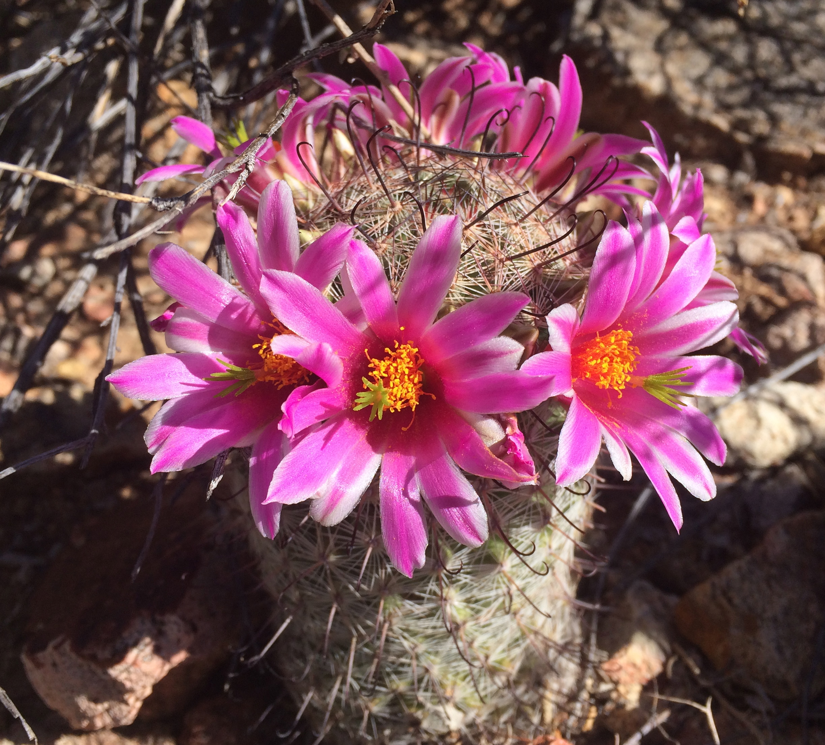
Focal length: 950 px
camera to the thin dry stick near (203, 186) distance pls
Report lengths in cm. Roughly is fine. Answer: 11 cm.
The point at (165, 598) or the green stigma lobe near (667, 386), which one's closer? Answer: The green stigma lobe near (667, 386).
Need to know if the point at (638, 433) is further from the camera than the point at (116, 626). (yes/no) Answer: No.
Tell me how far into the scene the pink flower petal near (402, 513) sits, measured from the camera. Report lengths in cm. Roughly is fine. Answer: 11 cm.
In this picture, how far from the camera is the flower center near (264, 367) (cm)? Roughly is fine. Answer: 11 cm.
